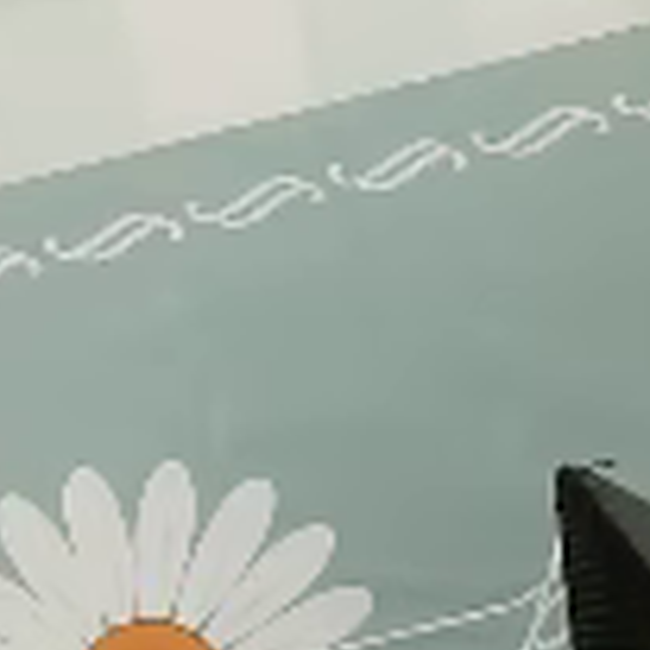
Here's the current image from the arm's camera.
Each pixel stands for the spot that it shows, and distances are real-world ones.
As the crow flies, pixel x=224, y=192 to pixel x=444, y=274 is 56 mm.
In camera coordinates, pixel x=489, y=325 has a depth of 368 mm.
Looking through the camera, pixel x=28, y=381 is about 363 mm away.
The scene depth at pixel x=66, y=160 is 355 mm.
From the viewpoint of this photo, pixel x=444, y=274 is 365 mm away.
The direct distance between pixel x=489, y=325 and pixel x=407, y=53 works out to 68 mm.
